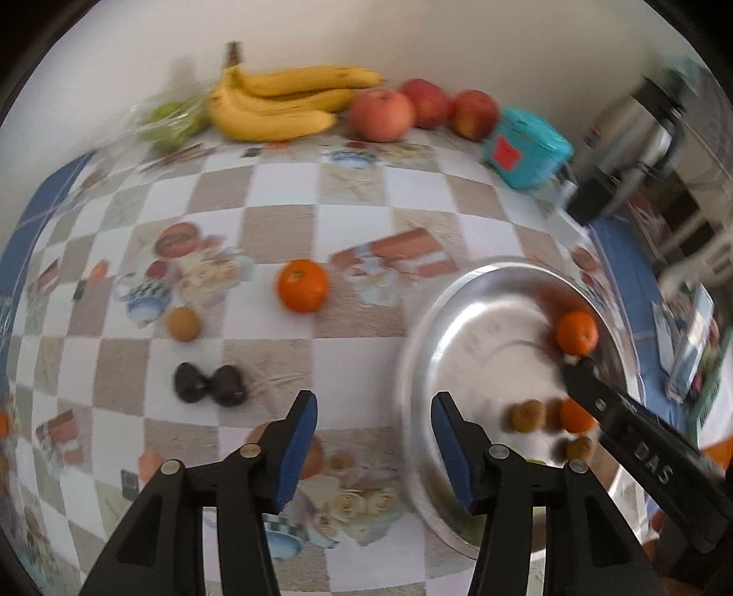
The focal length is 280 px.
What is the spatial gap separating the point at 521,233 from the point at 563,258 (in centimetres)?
6.3

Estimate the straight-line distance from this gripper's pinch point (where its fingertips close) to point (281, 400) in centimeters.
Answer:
7.4

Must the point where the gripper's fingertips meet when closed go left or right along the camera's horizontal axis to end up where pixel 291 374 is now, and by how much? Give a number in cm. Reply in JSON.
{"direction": "left", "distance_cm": 5.3}

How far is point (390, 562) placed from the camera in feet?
0.455

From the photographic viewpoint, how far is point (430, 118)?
11.41 inches

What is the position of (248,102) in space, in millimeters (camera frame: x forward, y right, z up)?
(243, -152, 271)

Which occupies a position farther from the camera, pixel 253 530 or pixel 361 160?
pixel 361 160

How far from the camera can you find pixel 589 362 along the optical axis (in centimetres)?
18.9

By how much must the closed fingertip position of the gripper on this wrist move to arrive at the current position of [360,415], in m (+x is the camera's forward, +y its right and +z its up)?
(0.046, -0.007, -0.026)

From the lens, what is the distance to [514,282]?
0.209 meters

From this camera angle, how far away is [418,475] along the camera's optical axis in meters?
0.137

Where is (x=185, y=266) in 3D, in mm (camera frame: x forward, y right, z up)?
(197, -156, 48)

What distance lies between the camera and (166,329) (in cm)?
17.6

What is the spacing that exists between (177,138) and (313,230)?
0.251 meters

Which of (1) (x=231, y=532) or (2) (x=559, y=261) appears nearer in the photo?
(1) (x=231, y=532)

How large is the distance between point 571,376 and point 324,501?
0.174m

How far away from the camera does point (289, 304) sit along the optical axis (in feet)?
0.584

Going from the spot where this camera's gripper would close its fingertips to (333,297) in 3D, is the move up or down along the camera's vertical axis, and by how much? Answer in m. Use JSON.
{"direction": "up", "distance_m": 0.053}

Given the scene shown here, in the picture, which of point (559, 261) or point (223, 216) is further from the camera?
point (559, 261)

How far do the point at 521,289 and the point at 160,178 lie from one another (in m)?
0.398

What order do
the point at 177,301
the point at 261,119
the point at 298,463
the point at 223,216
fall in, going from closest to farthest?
1. the point at 298,463
2. the point at 177,301
3. the point at 223,216
4. the point at 261,119

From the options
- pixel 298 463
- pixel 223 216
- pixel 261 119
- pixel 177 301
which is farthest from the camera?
pixel 261 119

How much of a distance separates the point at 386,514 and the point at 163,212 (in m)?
0.328

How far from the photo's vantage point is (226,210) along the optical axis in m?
0.219

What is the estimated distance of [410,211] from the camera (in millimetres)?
244

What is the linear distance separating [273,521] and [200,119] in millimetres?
439

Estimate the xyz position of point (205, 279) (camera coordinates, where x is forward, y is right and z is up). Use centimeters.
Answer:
(19.5, -13.2, 3.4)
